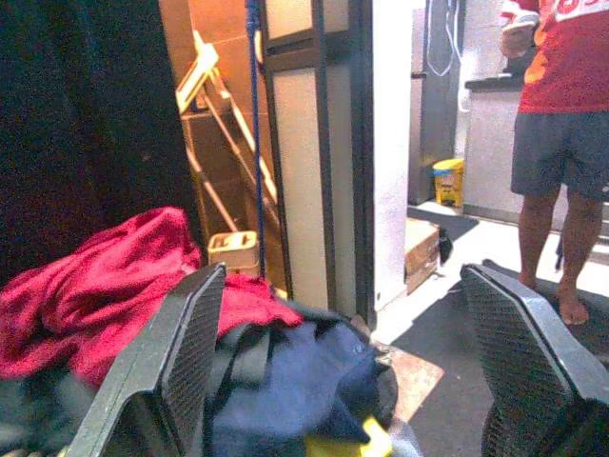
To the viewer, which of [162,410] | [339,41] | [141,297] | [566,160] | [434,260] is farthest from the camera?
[434,260]

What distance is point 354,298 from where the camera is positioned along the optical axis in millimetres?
1255

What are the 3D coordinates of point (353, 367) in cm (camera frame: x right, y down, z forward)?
(4.1, 12.5, 33.1)

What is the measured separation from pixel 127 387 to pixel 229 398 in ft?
0.682

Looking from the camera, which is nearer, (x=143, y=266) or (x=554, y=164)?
(x=143, y=266)

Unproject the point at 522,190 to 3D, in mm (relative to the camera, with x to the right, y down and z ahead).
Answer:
(732, -100, 1298)

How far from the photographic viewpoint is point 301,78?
105.0 centimetres

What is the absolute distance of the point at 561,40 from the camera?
1100 millimetres

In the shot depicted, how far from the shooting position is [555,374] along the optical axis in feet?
0.227

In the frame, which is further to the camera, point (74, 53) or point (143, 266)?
point (74, 53)

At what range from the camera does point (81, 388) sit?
0.240 m

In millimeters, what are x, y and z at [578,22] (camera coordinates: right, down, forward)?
(748, -542, 1066)

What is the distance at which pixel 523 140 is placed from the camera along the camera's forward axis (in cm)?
125.5

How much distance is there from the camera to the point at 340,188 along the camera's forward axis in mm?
1119

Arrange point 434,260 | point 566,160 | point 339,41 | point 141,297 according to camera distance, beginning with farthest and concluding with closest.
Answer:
point 434,260 → point 566,160 → point 339,41 → point 141,297

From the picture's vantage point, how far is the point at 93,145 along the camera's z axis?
0.433 m

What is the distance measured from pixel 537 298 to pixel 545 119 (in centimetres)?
134.1

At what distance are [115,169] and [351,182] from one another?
0.767m

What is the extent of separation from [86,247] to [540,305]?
369 millimetres

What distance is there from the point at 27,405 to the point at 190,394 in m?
0.243

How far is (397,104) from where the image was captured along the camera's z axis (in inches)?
45.39

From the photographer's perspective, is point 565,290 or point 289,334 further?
point 565,290

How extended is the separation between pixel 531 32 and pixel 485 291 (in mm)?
1272
